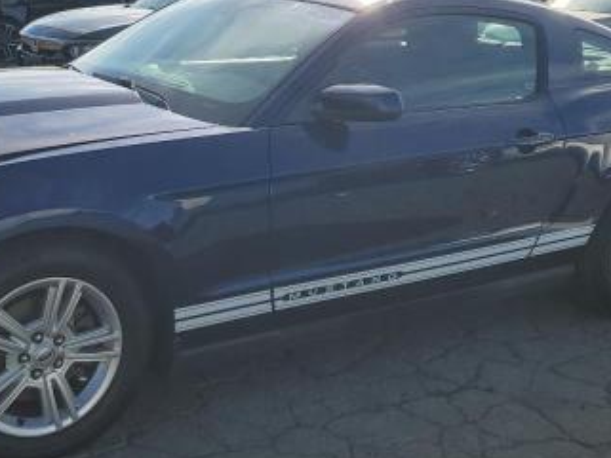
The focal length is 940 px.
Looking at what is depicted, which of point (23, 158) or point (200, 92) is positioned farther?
point (200, 92)

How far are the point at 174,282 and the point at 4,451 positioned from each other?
2.49 ft

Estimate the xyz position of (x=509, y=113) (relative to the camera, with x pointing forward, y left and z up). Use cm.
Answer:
(400, -84, 49)

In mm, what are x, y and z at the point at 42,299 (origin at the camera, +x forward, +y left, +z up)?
(2908, 829, -223)

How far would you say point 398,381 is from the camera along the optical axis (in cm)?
384

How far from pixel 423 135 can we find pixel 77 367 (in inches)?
62.6

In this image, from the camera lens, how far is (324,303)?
350 cm

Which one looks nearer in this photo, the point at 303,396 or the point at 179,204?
the point at 179,204

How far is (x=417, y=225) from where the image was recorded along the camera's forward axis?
369 centimetres

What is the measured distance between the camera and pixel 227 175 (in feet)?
10.4

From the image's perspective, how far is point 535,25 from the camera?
14.0 feet

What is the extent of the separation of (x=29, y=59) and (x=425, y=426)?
6902 millimetres

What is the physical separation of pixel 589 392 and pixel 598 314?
86 cm

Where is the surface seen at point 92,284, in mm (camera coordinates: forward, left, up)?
(2941, 678, -176)

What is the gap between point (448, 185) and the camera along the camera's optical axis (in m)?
3.75

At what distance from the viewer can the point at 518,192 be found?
4013 mm

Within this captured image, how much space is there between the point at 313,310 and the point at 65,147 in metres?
1.11

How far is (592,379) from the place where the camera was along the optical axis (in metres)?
4.01

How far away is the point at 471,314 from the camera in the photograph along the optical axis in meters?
4.64

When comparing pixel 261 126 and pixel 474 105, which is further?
pixel 474 105

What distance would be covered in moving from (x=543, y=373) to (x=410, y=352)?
549 mm
